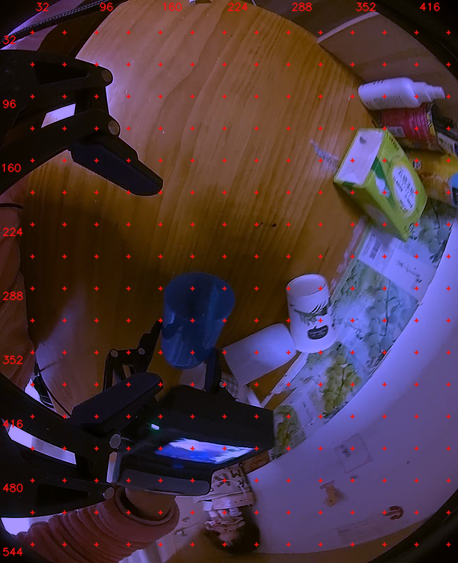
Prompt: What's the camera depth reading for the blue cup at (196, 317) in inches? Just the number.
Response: 7.9

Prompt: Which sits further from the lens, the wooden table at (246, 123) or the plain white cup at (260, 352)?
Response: plain white cup

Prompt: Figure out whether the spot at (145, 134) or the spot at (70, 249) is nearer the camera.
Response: spot at (145, 134)

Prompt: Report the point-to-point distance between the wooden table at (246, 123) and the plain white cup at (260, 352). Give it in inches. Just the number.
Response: 10.4

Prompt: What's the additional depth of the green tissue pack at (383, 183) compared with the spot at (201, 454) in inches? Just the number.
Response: 2.6

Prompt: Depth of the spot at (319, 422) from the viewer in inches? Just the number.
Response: 13.9

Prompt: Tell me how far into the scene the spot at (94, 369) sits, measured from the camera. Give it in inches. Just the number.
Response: 10.9

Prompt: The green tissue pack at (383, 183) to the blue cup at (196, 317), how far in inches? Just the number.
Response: 9.6

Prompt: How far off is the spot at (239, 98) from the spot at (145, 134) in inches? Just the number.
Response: 3.9

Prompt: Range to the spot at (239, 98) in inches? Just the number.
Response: 6.3

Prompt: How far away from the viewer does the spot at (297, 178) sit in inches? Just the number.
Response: 8.3

